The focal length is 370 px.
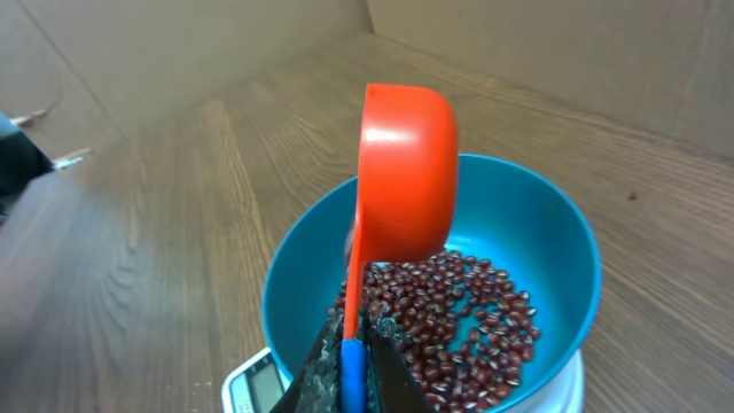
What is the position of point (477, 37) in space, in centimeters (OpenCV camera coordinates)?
(16.0, -23.6, 52.4)

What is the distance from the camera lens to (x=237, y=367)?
11.52 inches

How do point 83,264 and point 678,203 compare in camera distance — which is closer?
point 678,203

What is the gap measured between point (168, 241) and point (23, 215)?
427 mm

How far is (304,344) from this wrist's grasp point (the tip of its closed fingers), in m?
0.122

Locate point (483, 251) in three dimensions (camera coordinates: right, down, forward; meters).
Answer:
(0.081, 0.032, 0.252)

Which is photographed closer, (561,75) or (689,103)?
(689,103)

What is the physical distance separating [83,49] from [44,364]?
635 mm

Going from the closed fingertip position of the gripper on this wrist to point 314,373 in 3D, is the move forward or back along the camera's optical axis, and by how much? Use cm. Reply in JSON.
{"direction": "back", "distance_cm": 3.0}

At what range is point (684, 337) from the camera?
8.60 inches

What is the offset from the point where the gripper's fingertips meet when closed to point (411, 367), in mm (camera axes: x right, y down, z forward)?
(26, 54, 108)

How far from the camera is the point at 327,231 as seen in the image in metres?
0.252

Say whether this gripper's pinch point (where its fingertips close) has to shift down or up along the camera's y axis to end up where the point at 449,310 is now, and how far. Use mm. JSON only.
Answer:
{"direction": "down", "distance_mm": 30}

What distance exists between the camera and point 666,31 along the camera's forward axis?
0.304m

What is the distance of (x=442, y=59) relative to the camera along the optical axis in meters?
0.638

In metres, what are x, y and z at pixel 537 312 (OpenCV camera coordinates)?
(0.098, 0.061, 0.209)

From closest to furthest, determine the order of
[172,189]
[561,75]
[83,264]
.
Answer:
[561,75], [83,264], [172,189]

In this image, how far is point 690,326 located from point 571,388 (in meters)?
0.096

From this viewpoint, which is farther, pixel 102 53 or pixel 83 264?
pixel 102 53

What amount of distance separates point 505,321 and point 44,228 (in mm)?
708

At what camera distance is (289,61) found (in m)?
0.881

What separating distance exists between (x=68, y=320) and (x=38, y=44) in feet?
1.969

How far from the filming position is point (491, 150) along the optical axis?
0.409 metres

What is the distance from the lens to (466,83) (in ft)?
1.804

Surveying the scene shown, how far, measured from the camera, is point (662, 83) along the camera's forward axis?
0.327 meters

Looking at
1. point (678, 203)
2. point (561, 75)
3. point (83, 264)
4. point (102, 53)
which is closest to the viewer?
point (678, 203)

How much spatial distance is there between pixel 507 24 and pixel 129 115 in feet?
2.566
